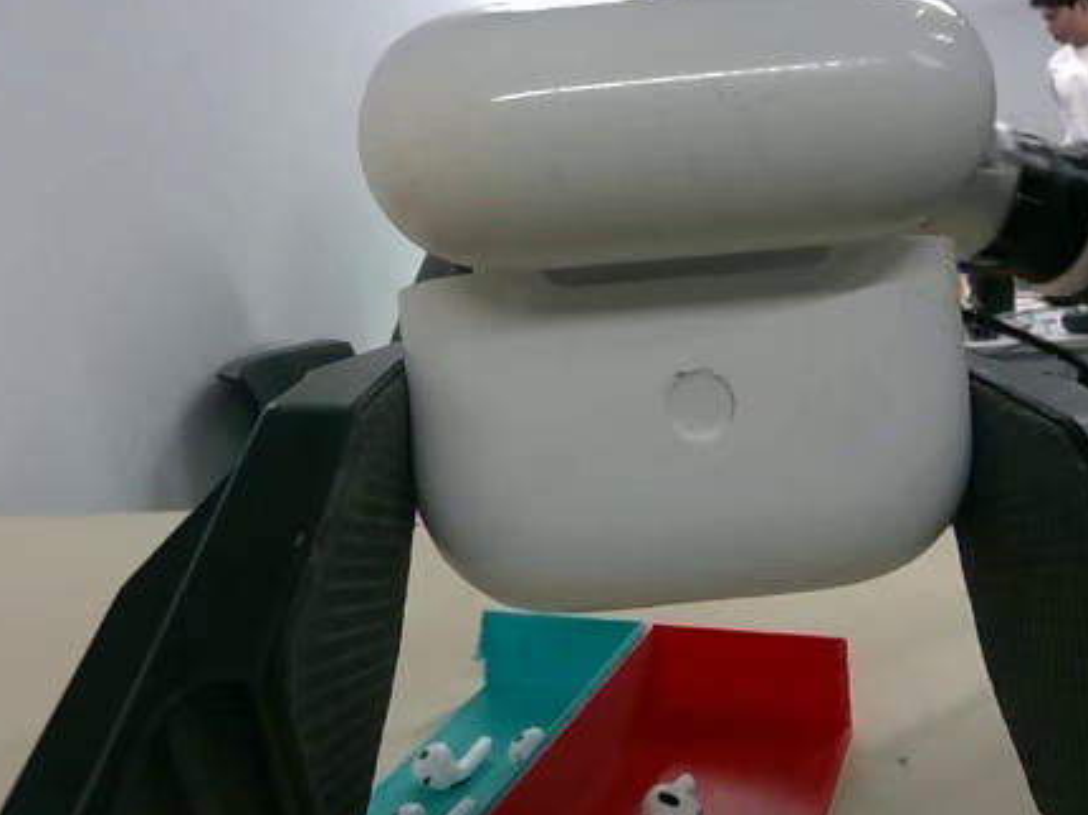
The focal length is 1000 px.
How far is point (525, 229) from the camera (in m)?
0.080
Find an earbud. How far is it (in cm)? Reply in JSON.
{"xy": [436, 768], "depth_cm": 38.3}
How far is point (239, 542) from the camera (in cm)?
6.5
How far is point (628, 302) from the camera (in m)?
0.087
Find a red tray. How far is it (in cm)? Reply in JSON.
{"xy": [727, 707], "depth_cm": 40.7}
